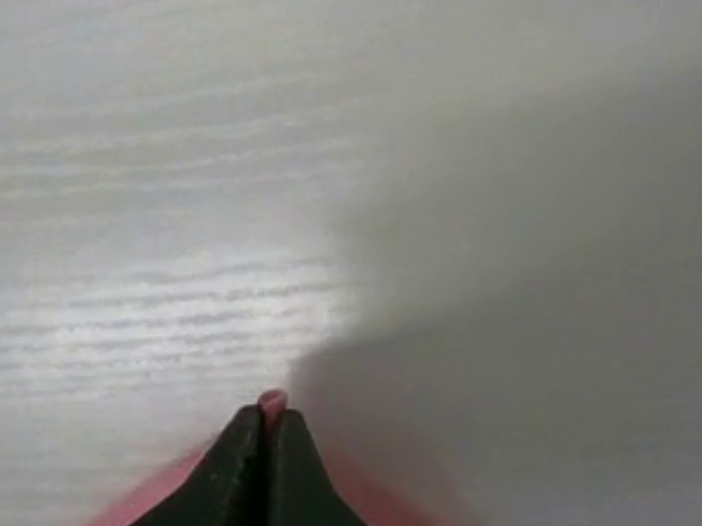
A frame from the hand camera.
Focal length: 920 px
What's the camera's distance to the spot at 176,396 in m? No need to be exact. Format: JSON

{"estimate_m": 0.16}

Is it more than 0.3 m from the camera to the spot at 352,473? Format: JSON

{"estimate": false}

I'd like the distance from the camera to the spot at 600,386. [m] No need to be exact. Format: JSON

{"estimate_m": 0.15}

